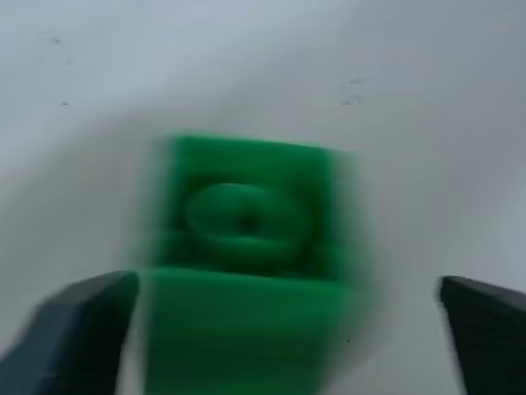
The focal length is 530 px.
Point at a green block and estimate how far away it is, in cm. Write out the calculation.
Location: (252, 293)
Opposite edges: (153, 265), (347, 281)
Apparent size = √((347 − 153)² + (281 − 265)²) = 195 px
Physical size ≈ 3.3 cm
Depth = focal length × physical size / apparent size = 530 × 3.3 / 195 = 9.0 cm
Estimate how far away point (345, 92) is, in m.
0.160
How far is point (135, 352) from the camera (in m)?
0.113
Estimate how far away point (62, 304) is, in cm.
7.6
